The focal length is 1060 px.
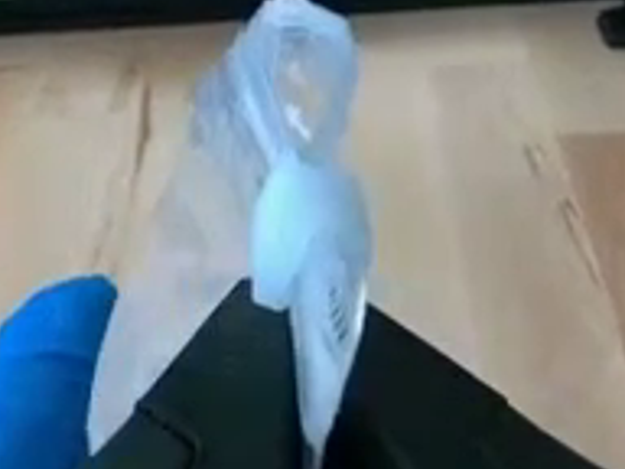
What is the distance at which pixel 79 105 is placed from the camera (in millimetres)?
470

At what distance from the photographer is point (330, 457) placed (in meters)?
0.083

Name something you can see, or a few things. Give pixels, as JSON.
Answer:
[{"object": "clear plastic wrapper", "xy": [284, 180]}]

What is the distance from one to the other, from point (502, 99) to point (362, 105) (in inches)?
2.30

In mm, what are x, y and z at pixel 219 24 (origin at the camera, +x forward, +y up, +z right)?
(521, 105, -47)

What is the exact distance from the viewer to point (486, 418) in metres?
0.075

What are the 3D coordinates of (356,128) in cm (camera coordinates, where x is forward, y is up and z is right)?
(44.4, 4.5, 1.7)

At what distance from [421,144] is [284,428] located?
0.366 m

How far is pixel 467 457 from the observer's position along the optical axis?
0.227 feet

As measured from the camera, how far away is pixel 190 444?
0.069m

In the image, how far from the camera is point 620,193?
1.322 ft

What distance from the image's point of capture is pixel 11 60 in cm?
50.6

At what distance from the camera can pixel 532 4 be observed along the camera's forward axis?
516 mm

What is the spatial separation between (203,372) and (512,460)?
2.4 centimetres

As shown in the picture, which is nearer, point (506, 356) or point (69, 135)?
point (506, 356)

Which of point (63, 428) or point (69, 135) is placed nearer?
point (63, 428)
